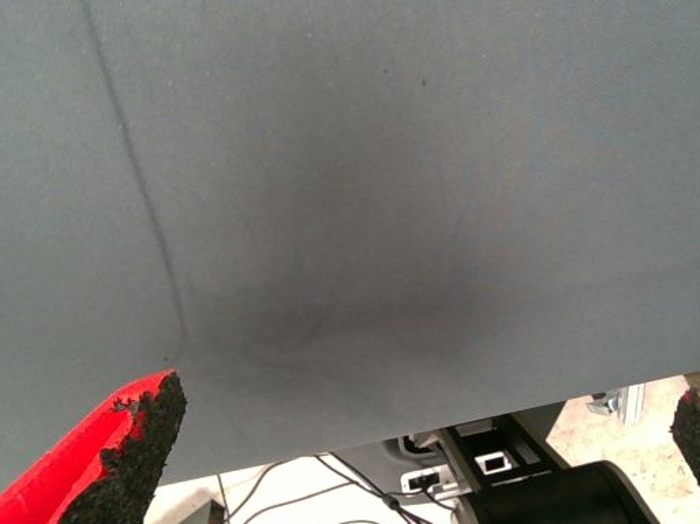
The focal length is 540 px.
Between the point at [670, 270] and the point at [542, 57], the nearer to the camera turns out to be the point at [542, 57].
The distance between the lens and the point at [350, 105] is 19.5 cm.
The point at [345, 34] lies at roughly 18.6 cm from the camera.
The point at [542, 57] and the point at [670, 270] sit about 11.7 cm from each other.
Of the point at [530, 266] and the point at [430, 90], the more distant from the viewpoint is the point at [530, 266].
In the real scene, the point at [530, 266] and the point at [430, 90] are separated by 8.7 cm, point to point.
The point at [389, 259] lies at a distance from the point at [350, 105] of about 6.3 cm.
